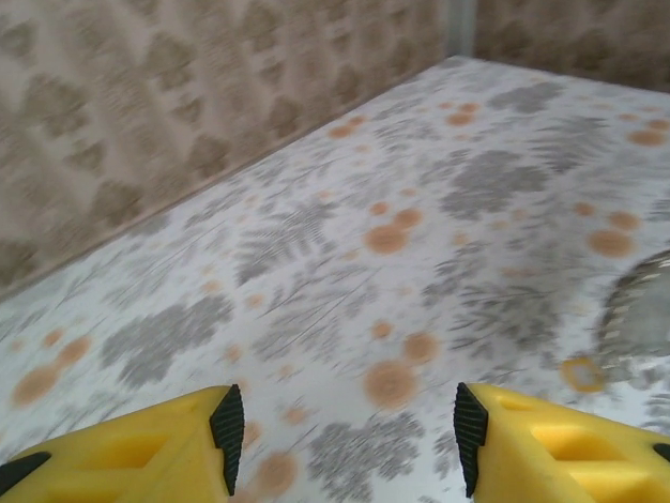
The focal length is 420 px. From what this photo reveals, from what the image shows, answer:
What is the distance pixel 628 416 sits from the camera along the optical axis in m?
0.283

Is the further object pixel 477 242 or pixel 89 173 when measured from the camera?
pixel 89 173

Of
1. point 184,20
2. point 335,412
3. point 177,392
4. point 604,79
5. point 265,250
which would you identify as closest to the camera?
point 335,412

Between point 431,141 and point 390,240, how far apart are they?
21.3 cm

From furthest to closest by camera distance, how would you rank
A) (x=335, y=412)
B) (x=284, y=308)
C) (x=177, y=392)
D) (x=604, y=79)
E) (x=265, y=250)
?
(x=604, y=79) > (x=265, y=250) > (x=284, y=308) > (x=177, y=392) > (x=335, y=412)

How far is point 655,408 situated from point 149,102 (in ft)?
1.979

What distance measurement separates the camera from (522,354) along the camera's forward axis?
1.084ft

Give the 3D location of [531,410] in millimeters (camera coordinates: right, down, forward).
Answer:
(36, 29, 75)

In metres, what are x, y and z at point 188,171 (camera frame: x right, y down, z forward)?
(-0.212, -0.116, 0.607)

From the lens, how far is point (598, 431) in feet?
0.220

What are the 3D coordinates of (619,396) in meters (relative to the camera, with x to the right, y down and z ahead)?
(0.205, 0.104, 0.294)

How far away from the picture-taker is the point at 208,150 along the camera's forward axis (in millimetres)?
613

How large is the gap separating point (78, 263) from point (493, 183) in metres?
0.517

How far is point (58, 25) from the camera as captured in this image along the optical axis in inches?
17.46

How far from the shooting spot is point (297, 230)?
1.615 feet

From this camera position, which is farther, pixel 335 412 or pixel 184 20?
pixel 184 20

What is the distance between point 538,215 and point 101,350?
0.469 m

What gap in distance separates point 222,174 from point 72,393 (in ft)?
1.208

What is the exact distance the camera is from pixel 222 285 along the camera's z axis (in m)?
0.445

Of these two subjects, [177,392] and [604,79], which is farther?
[604,79]

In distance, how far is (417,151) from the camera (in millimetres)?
577

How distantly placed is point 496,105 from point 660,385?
0.474 metres

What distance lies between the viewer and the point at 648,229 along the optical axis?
40.5 cm
